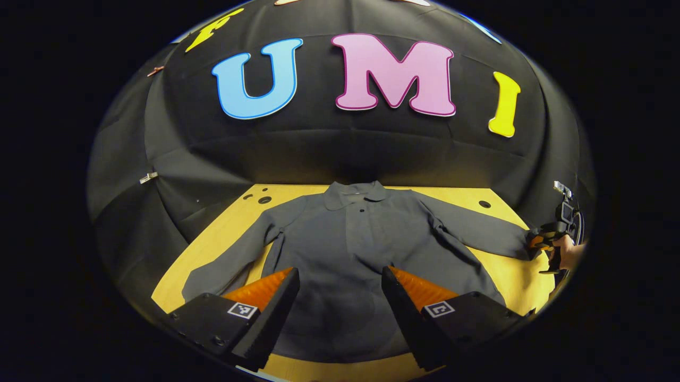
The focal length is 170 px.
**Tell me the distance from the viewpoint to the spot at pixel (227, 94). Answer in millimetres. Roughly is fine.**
388 millimeters

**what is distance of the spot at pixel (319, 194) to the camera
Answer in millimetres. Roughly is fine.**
608 millimeters

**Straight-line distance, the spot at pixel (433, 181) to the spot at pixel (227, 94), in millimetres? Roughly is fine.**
830 millimeters

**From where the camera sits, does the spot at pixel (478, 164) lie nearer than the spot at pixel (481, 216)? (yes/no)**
no

